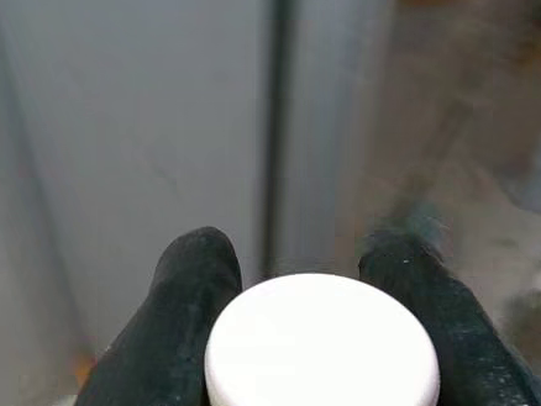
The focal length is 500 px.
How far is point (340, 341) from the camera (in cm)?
6.2
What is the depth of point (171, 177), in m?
0.313
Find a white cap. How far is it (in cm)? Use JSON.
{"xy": [321, 375], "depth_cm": 5.8}
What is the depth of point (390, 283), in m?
0.080
